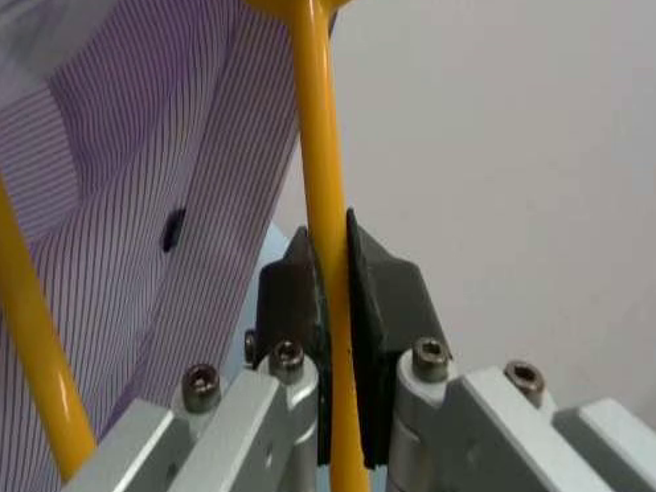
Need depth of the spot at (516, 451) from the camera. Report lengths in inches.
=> It's roughly 2.6 inches from the lens.
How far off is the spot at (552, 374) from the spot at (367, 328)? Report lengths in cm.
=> About 56.0 centimetres, straight-line.
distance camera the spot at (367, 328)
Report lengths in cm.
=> That's 10.4 centimetres.
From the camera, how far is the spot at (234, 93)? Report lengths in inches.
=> 6.1 inches or so.
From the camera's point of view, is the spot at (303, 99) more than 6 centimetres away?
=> yes
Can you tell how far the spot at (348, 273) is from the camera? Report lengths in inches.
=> Approximately 5.0 inches.
